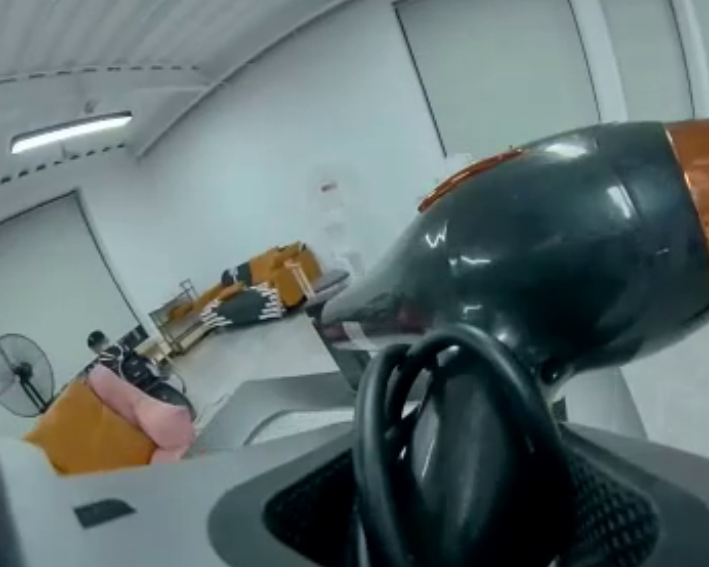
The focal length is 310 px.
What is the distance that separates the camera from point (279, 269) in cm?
336.8

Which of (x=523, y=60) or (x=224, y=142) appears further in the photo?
(x=224, y=142)

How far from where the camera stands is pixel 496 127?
7.936 ft

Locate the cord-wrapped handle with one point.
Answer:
(447, 525)

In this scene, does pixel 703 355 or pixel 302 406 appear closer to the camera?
pixel 302 406

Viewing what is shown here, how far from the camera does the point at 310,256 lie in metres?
3.734

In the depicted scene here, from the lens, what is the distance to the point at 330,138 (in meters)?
3.057

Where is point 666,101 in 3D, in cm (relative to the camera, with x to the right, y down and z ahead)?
(261.1, -170.6, 154.7)

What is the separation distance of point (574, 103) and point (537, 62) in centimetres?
50.1

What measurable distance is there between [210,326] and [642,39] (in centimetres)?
581.7

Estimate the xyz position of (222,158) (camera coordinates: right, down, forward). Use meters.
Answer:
(-1.642, -1.446, 3.707)

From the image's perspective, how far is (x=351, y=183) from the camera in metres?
3.179

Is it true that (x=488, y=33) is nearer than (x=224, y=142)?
Yes

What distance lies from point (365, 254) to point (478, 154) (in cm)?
157.8

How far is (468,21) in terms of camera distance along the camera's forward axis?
209.8 cm

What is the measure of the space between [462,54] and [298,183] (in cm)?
210.9

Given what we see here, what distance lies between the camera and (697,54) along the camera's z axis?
1128mm

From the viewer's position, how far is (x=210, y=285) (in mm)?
4811
